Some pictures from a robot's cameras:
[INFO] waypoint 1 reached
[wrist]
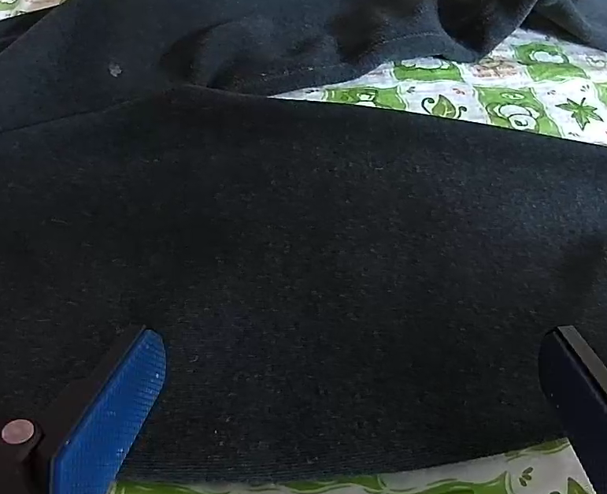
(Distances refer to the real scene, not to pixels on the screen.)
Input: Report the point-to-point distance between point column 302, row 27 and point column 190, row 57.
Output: Approximately 2.7in.
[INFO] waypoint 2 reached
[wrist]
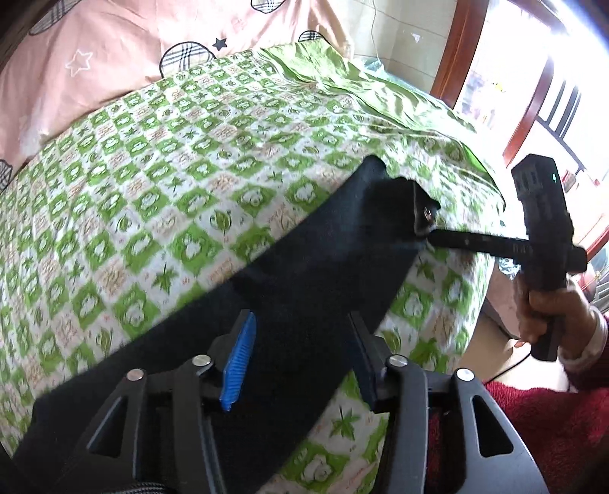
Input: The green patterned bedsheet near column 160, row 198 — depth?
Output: That's 8.9in.
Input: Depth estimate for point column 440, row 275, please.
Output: Its depth is about 8.0in.
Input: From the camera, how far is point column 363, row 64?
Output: 36.8in, roughly.
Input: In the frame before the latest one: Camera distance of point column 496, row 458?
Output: Maybe 5.1in.
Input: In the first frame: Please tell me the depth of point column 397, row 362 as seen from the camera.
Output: Maybe 5.7in.
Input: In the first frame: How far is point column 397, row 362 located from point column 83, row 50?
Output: Just about 8.5in.
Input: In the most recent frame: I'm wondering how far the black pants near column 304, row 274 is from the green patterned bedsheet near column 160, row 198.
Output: Close to 7.3in.
